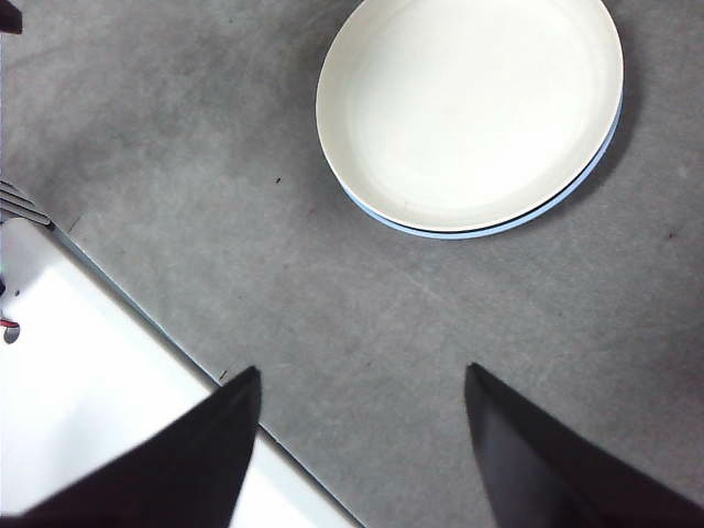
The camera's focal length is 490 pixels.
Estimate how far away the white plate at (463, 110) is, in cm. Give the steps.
True size ~ 19.7 cm
Edge pixels: (317, 116), (616, 116)
Size in the image = 616 - 317 = 299 px
Distance = focal length * true size / size in the image = 490 * 19.7 / 299 = 32.3 cm
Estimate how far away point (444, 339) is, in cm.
32.5
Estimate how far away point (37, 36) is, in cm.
55.9
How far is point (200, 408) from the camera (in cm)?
9.9
